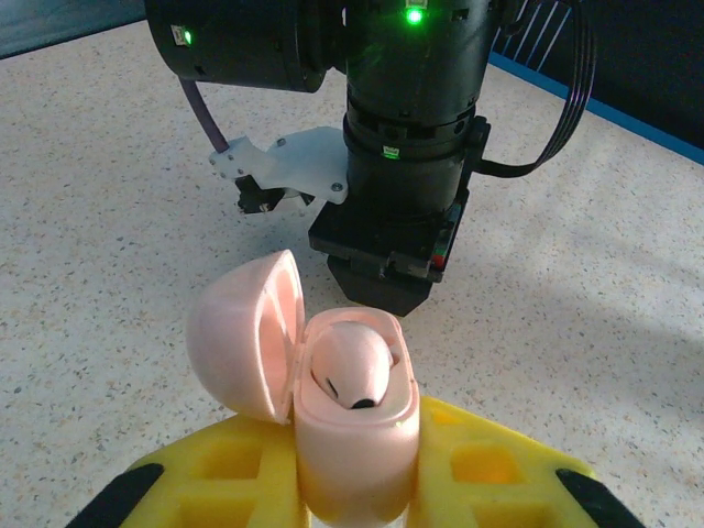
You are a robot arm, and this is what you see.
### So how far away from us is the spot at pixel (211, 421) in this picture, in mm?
Maybe 230 millimeters.

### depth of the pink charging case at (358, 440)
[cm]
Somewhere near 6.0 centimeters.

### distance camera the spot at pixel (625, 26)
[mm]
The depth is 510 millimeters.

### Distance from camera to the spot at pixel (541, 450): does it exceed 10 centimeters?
no

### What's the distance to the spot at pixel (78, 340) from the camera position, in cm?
Somewhere near 24.5 centimeters.

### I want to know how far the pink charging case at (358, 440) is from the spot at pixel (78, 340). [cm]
It's about 24.5 centimeters.

